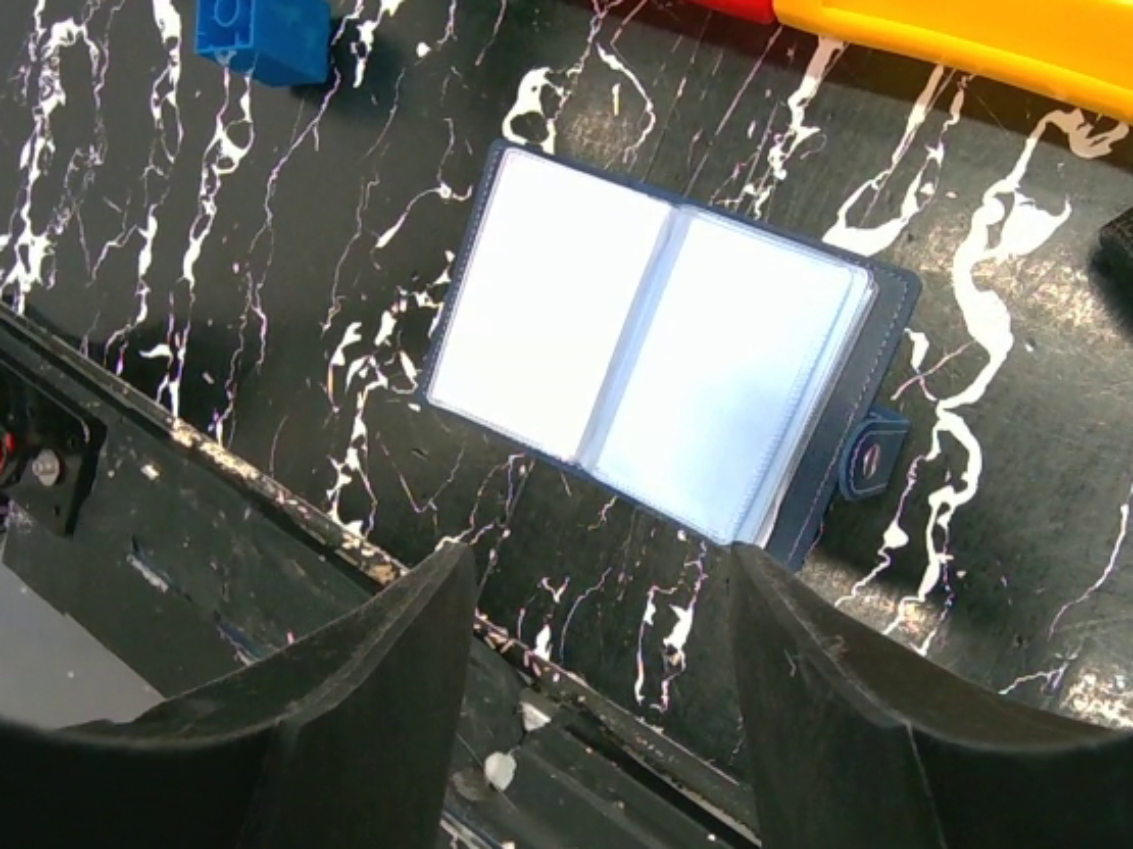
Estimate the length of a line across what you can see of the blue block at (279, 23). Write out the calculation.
True span ≈ 4.9 cm
Edges: (199, 23), (329, 23)
Apparent span = 329 − 199 = 130 px
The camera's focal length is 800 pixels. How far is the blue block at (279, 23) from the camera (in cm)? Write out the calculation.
Depth = focal length × true span ÷ apparent span = 800 × 4.9 ÷ 130 = 30.2 cm
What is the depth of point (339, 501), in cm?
34.8
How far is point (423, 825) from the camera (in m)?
0.108
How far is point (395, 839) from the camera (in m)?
0.095
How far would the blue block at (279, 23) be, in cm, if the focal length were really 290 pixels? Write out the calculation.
Depth = focal length × true span ÷ apparent span = 290 × 4.9 ÷ 130 = 10.9 cm
